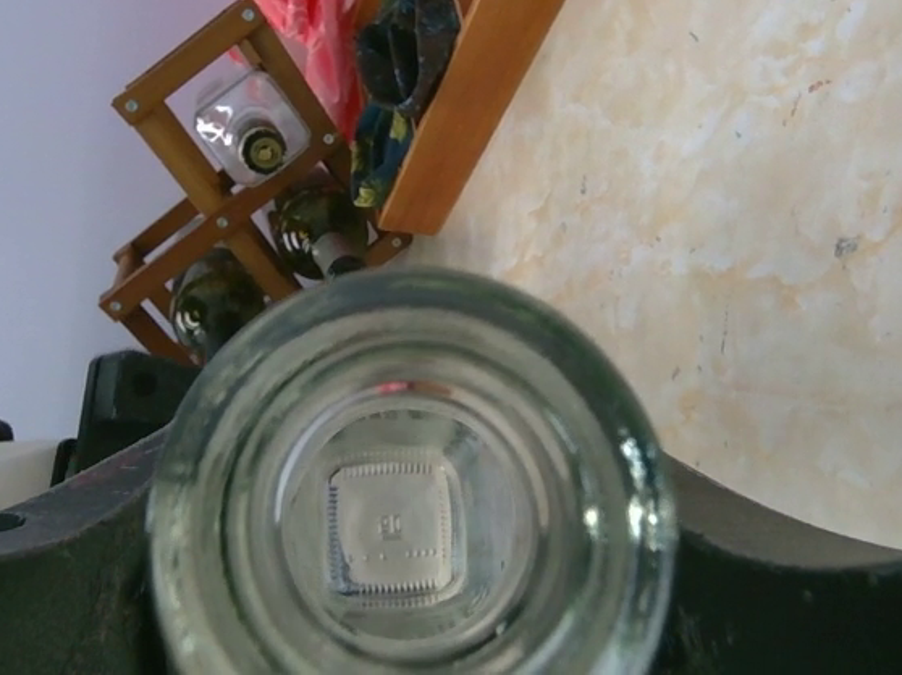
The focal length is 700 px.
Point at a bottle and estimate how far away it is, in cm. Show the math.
Location: (215, 296)
Opposite edges: (176, 335), (246, 270)
Span in pixels = √((246 - 176)² + (335 - 270)²) = 96 px
Physical span ≈ 7.4 cm
Depth = focal length · physical span / span in pixels = 700 · 7.4 / 96 = 54.0 cm
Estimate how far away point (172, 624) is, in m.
0.072
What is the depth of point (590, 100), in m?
0.358
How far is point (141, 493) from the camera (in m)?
0.082
